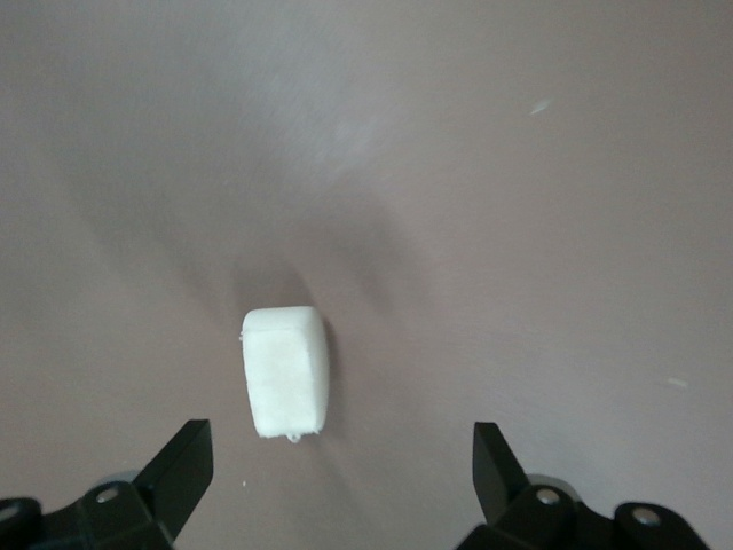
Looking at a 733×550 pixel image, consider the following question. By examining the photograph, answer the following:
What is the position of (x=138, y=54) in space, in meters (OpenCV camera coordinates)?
(-0.122, -0.119, 0.232)

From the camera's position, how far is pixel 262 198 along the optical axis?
233 mm

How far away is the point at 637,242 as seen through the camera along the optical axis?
0.732ft

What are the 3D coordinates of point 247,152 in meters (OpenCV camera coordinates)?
(-0.064, -0.066, 0.231)

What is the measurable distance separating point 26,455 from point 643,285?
0.347 metres

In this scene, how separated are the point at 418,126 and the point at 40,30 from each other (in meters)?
0.206

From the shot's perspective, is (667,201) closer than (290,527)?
Yes

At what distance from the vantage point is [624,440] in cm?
23.0

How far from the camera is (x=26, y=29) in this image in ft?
0.768

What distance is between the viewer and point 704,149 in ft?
0.717

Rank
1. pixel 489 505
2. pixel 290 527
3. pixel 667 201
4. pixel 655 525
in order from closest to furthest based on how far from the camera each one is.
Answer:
pixel 655 525, pixel 489 505, pixel 667 201, pixel 290 527

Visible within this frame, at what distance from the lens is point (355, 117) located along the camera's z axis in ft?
0.746

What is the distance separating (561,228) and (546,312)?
4.3 centimetres

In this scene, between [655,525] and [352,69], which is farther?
[352,69]

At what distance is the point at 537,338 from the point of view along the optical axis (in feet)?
0.751

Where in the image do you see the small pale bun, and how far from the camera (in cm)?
(288,369), 19.6 cm

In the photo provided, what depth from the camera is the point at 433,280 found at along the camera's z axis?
0.230m

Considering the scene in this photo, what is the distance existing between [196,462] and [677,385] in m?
0.230
